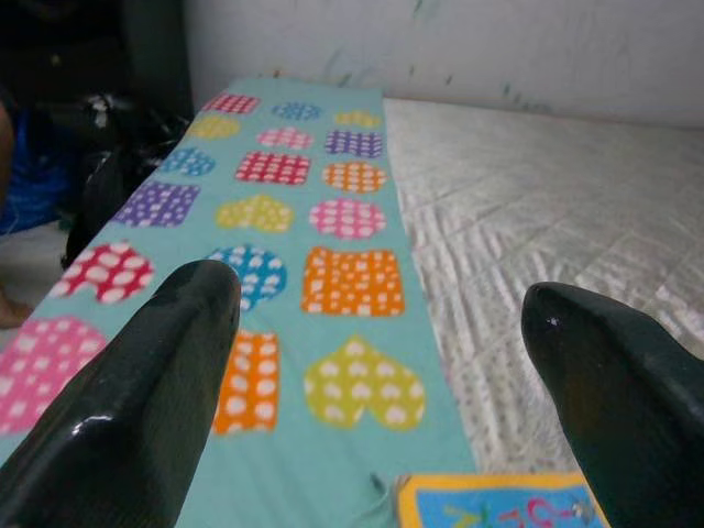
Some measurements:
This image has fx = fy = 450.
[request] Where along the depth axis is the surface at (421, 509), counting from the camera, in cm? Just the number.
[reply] 34.7
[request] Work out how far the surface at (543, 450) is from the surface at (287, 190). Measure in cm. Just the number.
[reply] 54.8
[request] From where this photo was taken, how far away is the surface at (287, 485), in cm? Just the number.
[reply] 36.3
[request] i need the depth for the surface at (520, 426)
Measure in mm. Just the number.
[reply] 438
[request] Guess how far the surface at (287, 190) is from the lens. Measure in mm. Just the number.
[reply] 772
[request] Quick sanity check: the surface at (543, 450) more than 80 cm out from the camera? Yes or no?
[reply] No.
